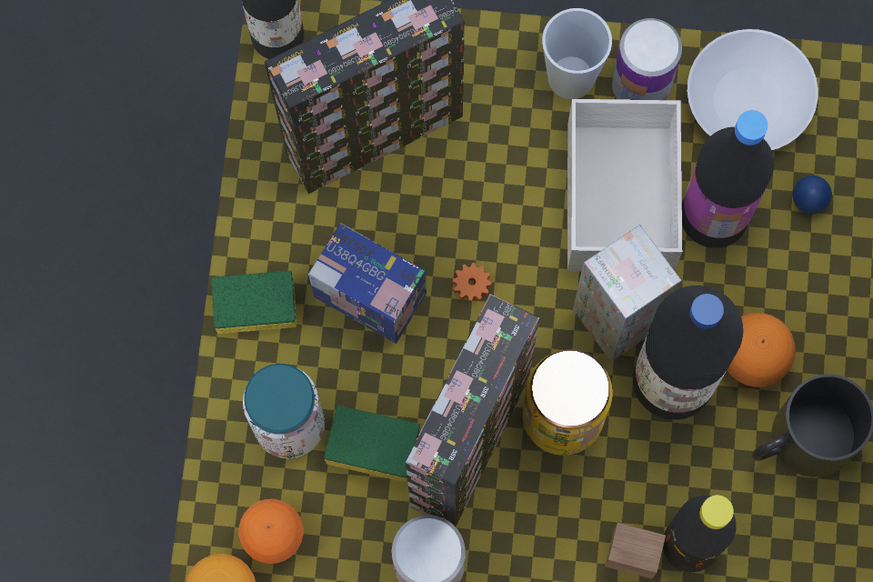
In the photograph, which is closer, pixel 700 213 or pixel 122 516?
pixel 700 213

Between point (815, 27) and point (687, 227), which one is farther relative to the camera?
point (815, 27)

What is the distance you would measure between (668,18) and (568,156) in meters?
0.772

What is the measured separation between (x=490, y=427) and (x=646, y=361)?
189 millimetres

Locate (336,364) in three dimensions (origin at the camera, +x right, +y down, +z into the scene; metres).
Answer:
(-0.109, 0.079, 2.278)

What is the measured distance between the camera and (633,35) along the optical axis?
2.242 m

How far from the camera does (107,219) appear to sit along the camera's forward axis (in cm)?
294.9

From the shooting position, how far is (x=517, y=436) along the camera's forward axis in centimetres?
225.7

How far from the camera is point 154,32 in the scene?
3020 millimetres

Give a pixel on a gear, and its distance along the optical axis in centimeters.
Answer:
[475, 276], 229.0 centimeters

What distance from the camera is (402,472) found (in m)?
2.212

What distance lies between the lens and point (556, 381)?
2125 mm

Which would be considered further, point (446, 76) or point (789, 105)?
point (789, 105)

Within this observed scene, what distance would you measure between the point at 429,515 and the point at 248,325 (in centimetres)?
30.1

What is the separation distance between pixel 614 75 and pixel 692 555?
0.549 meters

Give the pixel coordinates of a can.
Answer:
[647, 61]

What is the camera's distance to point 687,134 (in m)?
2.342

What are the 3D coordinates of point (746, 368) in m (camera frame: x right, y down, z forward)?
(0.325, 0.082, 2.212)

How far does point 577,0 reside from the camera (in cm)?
302.8
